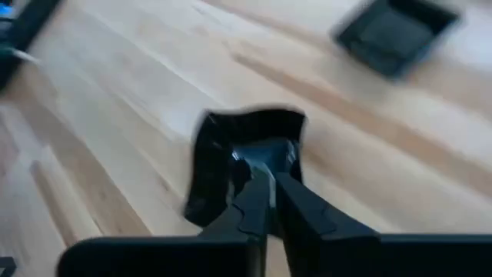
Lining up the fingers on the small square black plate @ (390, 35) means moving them 10 cm to the right and 6 cm up.
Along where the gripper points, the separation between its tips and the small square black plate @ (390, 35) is 11 cm.
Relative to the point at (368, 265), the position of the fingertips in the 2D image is higher.
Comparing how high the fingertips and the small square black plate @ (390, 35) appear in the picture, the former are lower.
